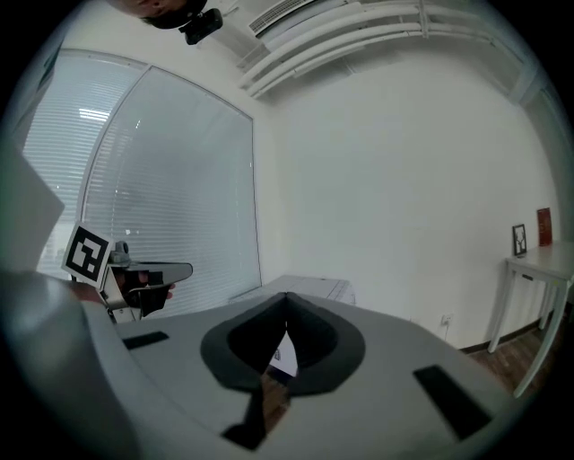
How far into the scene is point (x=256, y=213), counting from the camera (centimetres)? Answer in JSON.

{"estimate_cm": 105.9}

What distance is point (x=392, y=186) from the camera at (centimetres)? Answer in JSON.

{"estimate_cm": 73.8}

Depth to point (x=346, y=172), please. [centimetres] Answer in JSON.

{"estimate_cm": 91.2}

